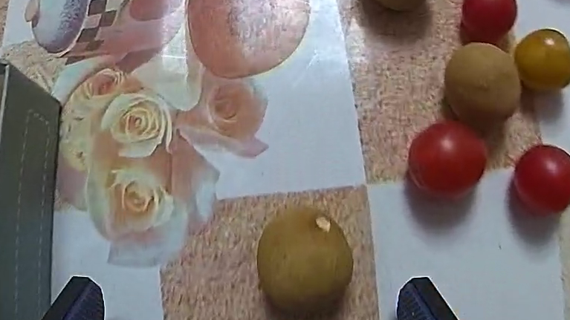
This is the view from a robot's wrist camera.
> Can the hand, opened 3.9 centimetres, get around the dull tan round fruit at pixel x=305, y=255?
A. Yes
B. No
A
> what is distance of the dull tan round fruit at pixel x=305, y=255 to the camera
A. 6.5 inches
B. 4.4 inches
B
